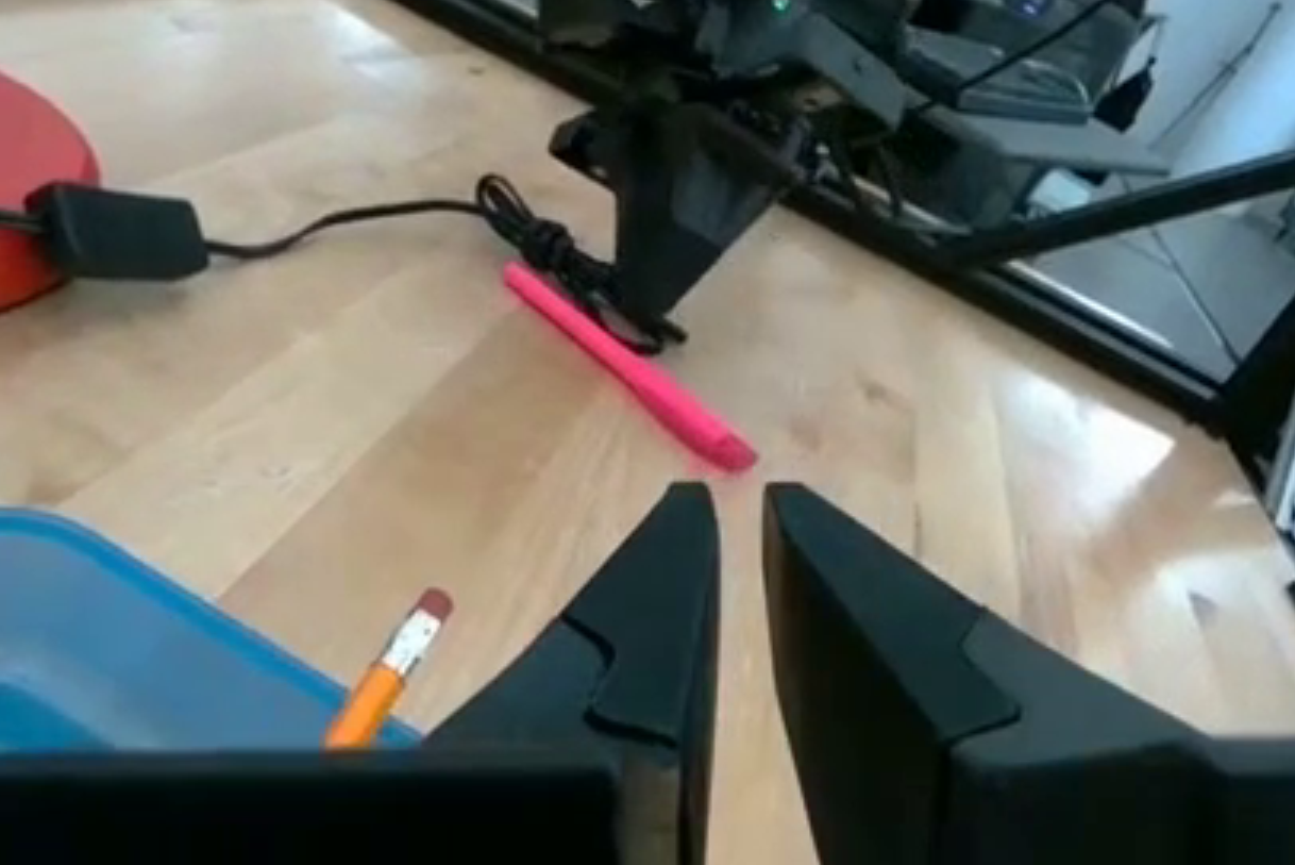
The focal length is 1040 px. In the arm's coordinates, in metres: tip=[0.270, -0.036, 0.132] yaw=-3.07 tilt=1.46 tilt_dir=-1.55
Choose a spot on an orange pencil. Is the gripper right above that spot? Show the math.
Orange pencil: pixel (374, 697)
Going straight down, the gripper lands: below the picture
Offset right in the picture ~ -0.017 m
Offset up in the picture ~ 0.050 m
Picture right, in the arm's axes = (cos(yaw), sin(yaw)) = (cos(-3.07), sin(-3.07)) = (-0.997, -0.072)
Picture up, in the arm's axes = (-sin(yaw), cos(yaw)) = (0.072, -0.997)
Move = offset right * picture right + offset up * picture up = -0.017 * (-0.997, -0.072) + 0.050 * (0.072, -0.997) = (0.021, -0.049) m
New position = tip + move = (0.270, -0.036) + (0.021, -0.049) = (0.291, -0.085) m
Length of the move = sqrt(0.021**2 + (-0.049)**2) = 0.053 m
Lined up (within 0.02 m)? 0.053 >= 0.02, so no
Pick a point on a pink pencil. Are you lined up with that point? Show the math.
Pink pencil: pixel (671, 403)
Going straight down, the gripper lands: below the picture
Offset right in the picture ~ 0.066 m
Offset up in the picture ~ 0.267 m
Picture right, in the arm's axes = (cos(yaw), sin(yaw)) = (cos(-3.07), sin(-3.07)) = (-0.997, -0.072)
Picture up, in the arm's axes = (-sin(yaw), cos(yaw)) = (0.072, -0.997)
Move = offset right * picture right + offset up * picture up = 0.066 * (-0.997, -0.072) + 0.267 * (0.072, -0.997) = (-0.047, -0.271) m
New position = tip + move = (0.270, -0.036) + (-0.047, -0.271) = (0.223, -0.307) m
Length of the move = sqrt((-0.047)**2 + (-0.271)**2) = 0.275 m
Lined up (within 0.02 m)? 0.275 >= 0.02, so no
